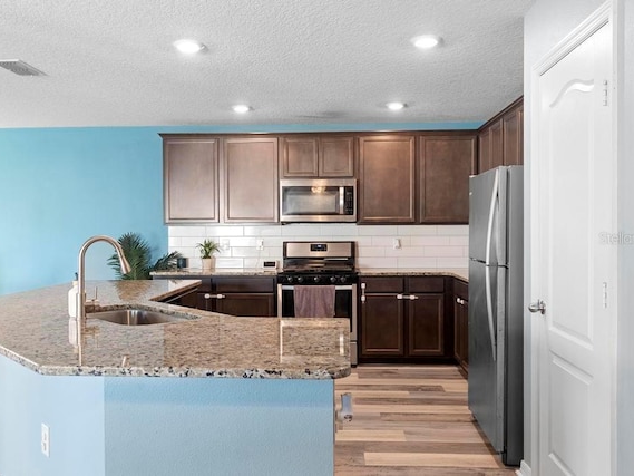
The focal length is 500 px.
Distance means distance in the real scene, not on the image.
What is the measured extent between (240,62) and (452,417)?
2.74 m

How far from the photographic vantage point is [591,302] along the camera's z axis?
190 centimetres

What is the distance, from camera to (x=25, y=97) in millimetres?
3980

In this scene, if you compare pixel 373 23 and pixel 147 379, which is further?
pixel 373 23

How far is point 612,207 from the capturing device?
1716 mm

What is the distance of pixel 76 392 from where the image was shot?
5.34 feet

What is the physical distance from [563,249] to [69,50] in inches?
115

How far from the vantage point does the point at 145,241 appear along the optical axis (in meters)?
5.20

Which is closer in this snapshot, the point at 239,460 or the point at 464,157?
the point at 239,460

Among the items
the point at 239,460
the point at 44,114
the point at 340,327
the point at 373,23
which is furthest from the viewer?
the point at 44,114

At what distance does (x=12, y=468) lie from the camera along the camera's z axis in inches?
78.7

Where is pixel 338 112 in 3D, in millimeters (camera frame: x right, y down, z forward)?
(191, -1142, 4516)

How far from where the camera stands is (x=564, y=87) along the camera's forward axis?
2122mm

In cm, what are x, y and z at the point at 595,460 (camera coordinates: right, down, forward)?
(105, 84, 189)

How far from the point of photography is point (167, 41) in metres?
2.84

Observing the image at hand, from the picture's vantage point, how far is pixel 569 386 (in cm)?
209

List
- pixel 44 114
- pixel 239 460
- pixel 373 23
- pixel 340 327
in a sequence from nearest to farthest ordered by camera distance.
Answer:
pixel 239 460 → pixel 340 327 → pixel 373 23 → pixel 44 114

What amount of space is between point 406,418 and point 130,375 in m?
2.47

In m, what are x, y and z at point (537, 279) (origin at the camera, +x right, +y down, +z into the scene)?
(1.06, 0.20, 2.40)

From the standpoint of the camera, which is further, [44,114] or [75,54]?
[44,114]

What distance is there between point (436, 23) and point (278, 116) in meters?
2.28

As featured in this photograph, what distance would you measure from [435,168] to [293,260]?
165 cm

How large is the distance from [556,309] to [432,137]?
287 centimetres
